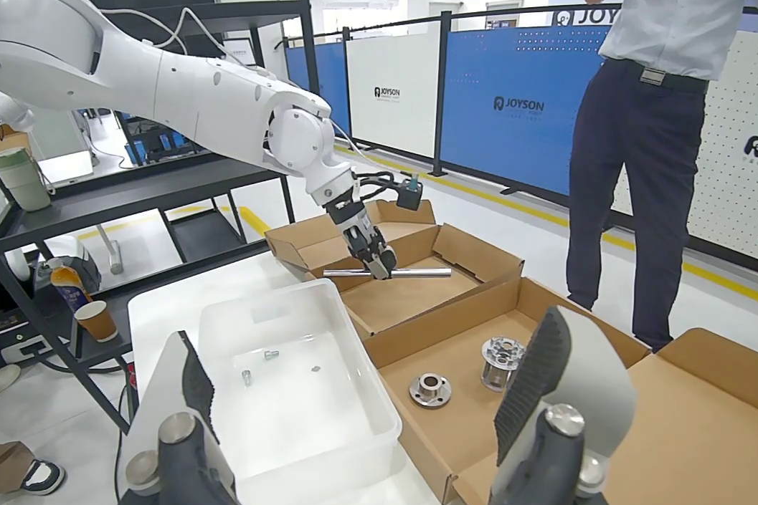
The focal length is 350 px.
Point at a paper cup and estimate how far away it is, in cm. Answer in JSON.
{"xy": [92, 316], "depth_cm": 87.1}
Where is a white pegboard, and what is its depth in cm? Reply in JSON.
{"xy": [733, 185], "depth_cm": 145.2}
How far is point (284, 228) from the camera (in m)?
0.781
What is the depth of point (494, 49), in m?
2.132
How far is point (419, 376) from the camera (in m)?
0.499
